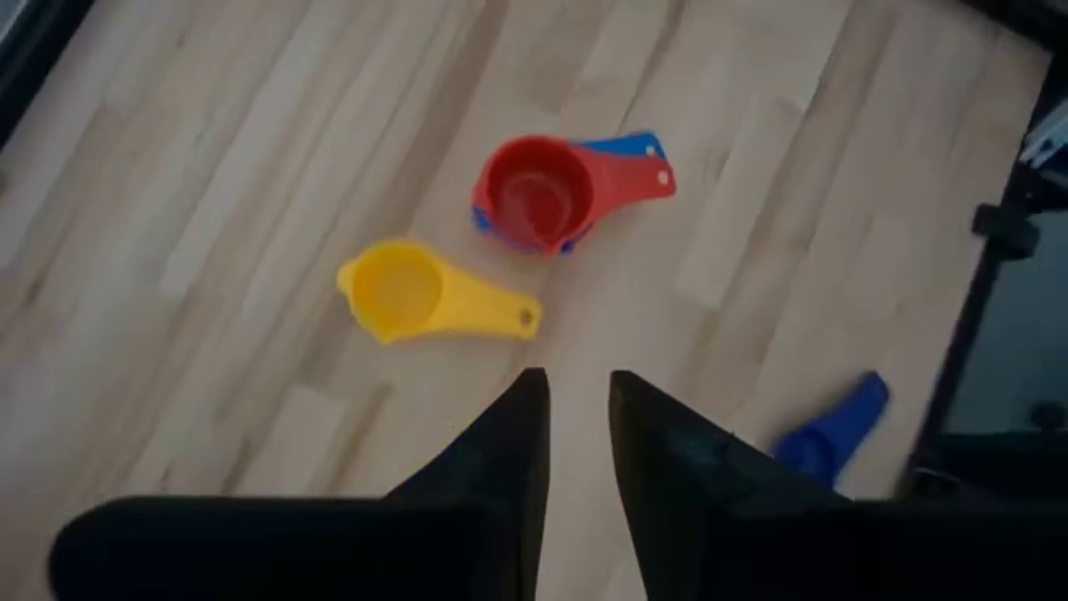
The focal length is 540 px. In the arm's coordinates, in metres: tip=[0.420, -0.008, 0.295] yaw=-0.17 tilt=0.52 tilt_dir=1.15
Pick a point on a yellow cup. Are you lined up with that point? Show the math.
Yellow cup: at (413, 294)
Where the gripper would land: (496, 391)
Error right in the image ≈ -0.061 m
Error up in the image ≈ 0.068 m
Image right, in the arm's axes = (cos(yaw), sin(yaw)) = (cos(-0.17), sin(-0.17)) = (0.986, -0.169)
Image up, in the arm's axes = (-sin(yaw), cos(yaw)) = (0.169, 0.986)
Move = error right * image right + error up * image up = -0.061 * (0.986, -0.169) + 0.068 * (0.169, 0.986) = (-0.049, 0.077) m
Goal = tip + move = (0.420, -0.008) + (-0.049, 0.077) = (0.371, 0.069) m
Distance to move = sqrt((-0.049)^2 + 0.077^2) = 0.091 m
Lined up (within 0.02 m)? 0.091 >= 0.02, so no
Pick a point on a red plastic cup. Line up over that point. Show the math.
Red plastic cup: at (558, 182)
Where the gripper would land: (496, 391)
Error right in the image ≈ 0.038 m
Error up in the image ≈ 0.146 m
Image right, in the arm's axes = (cos(yaw), sin(yaw)) = (cos(-0.17), sin(-0.17)) = (0.986, -0.169)
Image up, in the arm's axes = (-sin(yaw), cos(yaw)) = (0.169, 0.986)
Move = error right * image right + error up * image up = 0.038 * (0.986, -0.169) + 0.146 * (0.169, 0.986) = (0.062, 0.138) m
Goal = tip + move = (0.420, -0.008) + (0.062, 0.138) = (0.482, 0.130) m
Distance to move = sqrt(0.062^2 + 0.138^2) = 0.151 m
Lined up before the move (within 0.02 m)? 0.151 >= 0.02, so no
